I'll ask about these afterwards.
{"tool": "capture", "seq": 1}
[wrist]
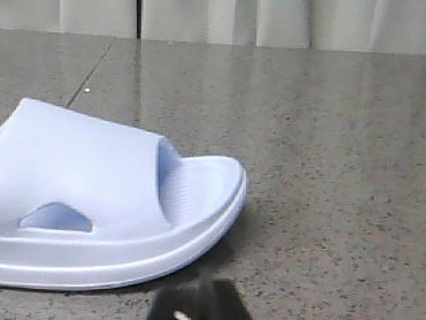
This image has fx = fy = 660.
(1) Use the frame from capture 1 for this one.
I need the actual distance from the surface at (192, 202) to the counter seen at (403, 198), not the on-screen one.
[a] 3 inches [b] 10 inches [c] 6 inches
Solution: c
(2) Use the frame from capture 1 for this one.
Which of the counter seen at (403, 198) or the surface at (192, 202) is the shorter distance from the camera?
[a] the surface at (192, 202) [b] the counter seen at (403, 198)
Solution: a
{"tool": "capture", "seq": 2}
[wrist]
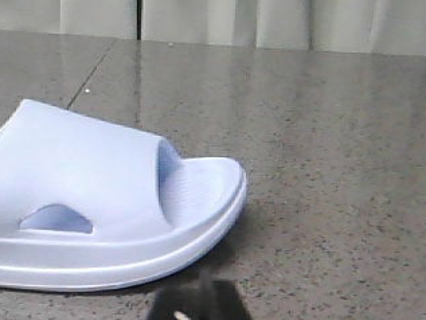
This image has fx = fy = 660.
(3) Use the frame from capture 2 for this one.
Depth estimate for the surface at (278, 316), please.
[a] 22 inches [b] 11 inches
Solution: b
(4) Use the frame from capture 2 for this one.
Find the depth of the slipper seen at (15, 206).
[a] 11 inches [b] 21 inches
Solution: a
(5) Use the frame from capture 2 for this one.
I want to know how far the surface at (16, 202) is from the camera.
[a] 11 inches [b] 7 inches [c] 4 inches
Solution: a
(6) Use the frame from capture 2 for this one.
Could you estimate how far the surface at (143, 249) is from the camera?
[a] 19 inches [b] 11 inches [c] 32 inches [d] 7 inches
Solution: b
